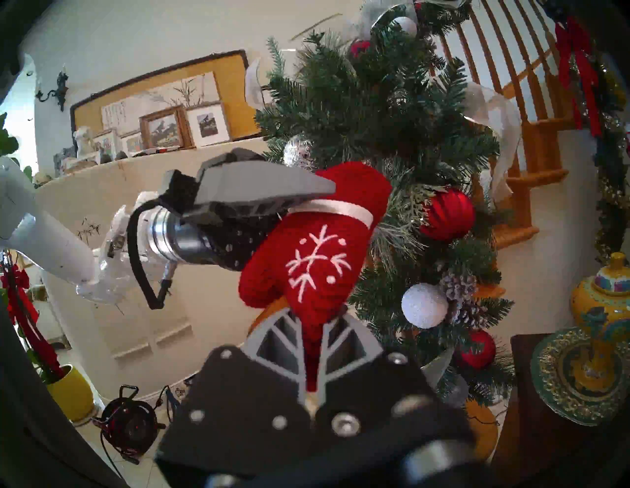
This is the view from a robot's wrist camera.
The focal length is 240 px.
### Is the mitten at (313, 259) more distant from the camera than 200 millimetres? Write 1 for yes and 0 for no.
0

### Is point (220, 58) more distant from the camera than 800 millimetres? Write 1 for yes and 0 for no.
1

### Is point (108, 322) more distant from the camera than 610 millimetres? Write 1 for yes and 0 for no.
1

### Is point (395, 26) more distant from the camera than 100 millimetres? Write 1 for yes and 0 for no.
1

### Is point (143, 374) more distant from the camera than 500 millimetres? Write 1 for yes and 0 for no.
1

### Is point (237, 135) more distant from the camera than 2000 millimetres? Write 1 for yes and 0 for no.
0

